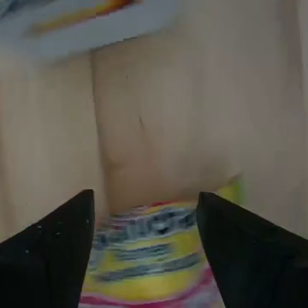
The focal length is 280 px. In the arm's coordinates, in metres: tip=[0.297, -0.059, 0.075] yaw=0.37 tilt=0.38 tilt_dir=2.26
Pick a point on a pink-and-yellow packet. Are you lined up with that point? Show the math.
Pink-and-yellow packet: at (148, 256)
Going straight down, the gripper lands at: (155, 185)
Offset right in the picture ≈ -0.003 m
Offset up in the picture ≈ -0.039 m
Picture right, in the arm's axes = (cos(yaw), sin(yaw)) = (cos(0.37), sin(0.37)) = (0.932, 0.362)
Picture up, in the arm's axes = (-sin(yaw), cos(yaw)) = (-0.362, 0.932)
Move = offset right · picture right + offset up · picture up = -0.003 · (0.932, 0.362) + (-0.039) · (-0.362, 0.932) = (0.011, -0.037) m
Goal = tip + move = (0.297, -0.059) + (0.011, -0.037) = (0.308, -0.096) m
Distance to move = √(0.011² + (-0.037)²) = 0.039 m
Lined up (within 0.02 m)? 0.039 ≥ 0.02, so no
